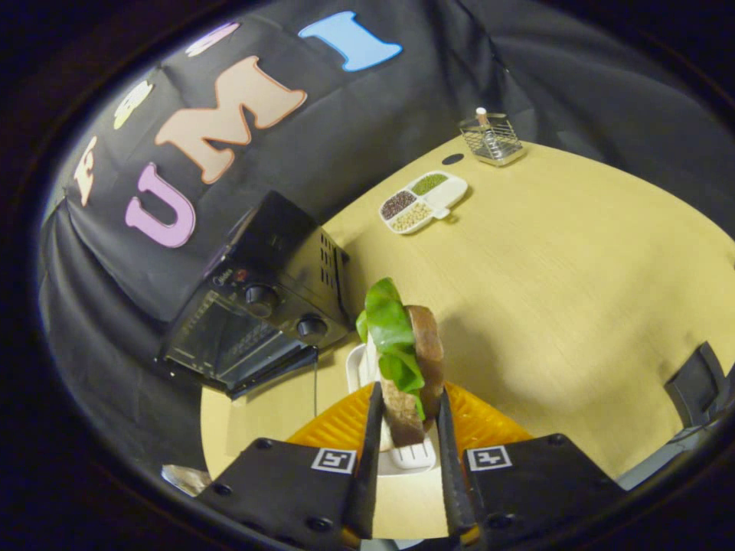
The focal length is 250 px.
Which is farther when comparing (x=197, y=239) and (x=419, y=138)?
(x=197, y=239)

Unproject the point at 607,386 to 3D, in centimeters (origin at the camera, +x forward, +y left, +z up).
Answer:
(10.7, -18.2, -10.0)

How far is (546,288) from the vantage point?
7.69 inches

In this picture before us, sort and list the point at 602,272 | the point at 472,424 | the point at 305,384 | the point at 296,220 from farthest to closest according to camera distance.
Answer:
the point at 296,220 > the point at 305,384 > the point at 602,272 > the point at 472,424

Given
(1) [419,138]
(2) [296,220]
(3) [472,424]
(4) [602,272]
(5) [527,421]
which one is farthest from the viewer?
(1) [419,138]

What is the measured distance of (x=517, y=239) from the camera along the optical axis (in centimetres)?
25.0

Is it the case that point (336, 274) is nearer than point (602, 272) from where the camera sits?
No

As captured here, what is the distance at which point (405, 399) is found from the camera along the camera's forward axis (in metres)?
0.106

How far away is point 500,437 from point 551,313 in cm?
16.3

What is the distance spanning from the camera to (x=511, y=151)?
1.082 ft

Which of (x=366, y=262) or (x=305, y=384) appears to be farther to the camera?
(x=366, y=262)

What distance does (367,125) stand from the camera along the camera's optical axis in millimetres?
553

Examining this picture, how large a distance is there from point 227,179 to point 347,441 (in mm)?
756

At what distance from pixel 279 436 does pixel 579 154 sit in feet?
3.636

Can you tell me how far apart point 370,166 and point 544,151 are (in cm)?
45.7

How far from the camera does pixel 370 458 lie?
0.067 metres

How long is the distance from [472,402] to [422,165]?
60.9 cm

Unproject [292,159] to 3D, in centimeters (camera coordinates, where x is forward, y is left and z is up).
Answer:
(59.3, 21.5, 35.6)

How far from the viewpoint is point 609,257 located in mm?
160

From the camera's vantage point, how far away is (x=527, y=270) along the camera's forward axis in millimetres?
220

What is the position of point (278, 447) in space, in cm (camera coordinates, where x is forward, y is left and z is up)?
(6.5, 3.6, -6.9)

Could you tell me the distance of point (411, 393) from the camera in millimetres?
106

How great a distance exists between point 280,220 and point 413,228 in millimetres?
198
